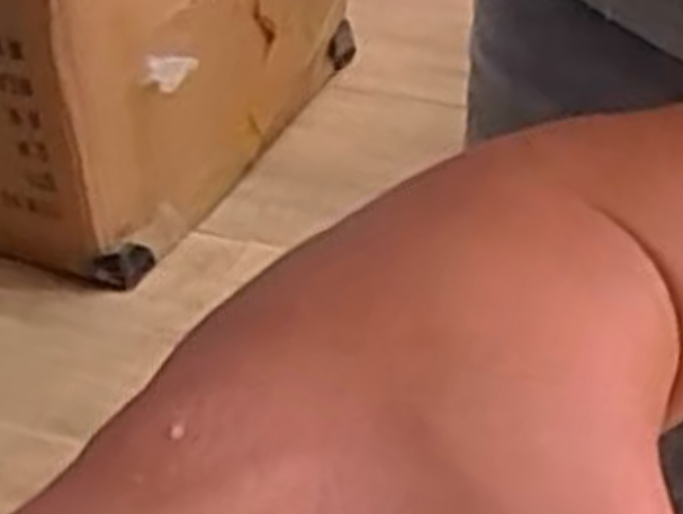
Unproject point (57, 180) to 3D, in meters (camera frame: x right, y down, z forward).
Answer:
(-0.327, -0.090, 1.567)

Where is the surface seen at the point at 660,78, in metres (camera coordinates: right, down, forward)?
(0.122, -0.068, 0.497)

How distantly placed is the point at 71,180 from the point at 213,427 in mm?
1424

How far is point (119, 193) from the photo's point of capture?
5.194 ft

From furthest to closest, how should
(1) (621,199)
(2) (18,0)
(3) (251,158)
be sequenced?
(3) (251,158) > (2) (18,0) > (1) (621,199)

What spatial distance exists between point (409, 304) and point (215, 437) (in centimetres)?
3.3

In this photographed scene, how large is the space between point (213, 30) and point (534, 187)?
4.923ft

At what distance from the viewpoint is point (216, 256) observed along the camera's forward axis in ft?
5.69

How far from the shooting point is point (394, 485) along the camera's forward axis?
0.15 meters

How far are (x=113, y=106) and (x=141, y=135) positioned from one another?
82mm

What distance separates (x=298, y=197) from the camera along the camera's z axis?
188.9 centimetres

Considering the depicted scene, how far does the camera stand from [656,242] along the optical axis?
7.76 inches

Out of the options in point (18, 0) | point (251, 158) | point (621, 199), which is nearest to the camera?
point (621, 199)

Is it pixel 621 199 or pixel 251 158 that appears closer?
pixel 621 199

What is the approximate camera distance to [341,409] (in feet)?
0.50

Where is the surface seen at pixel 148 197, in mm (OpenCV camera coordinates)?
(-235, -73, 1649)

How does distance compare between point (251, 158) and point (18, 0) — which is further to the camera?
point (251, 158)

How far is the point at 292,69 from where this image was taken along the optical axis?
6.115ft

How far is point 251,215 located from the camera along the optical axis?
181.5 centimetres

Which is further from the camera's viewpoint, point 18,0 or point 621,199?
point 18,0

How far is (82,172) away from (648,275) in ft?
4.49

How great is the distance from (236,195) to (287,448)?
5.482 feet

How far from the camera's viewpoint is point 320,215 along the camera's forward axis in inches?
75.12
